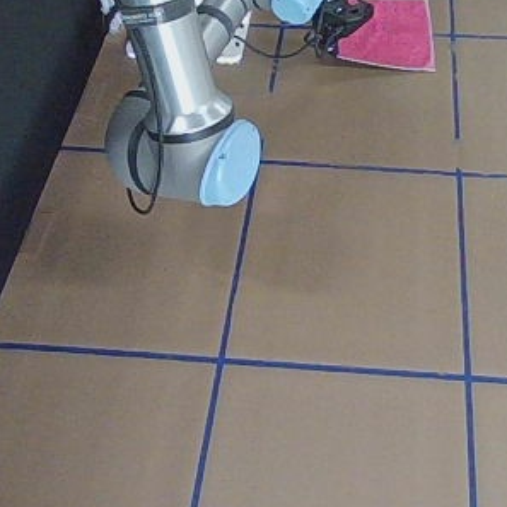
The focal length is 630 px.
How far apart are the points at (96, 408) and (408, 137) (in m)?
0.750
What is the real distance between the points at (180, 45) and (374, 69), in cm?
71.9
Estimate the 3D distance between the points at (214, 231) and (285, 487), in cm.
45.6
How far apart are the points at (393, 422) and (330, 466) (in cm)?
11.5
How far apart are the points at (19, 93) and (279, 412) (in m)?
0.824
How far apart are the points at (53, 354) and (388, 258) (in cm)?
58.0
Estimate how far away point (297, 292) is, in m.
1.088
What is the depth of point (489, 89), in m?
1.364
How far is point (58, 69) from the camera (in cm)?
144.2
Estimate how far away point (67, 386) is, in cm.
99.9
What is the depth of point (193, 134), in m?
0.781
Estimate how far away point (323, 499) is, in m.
0.906
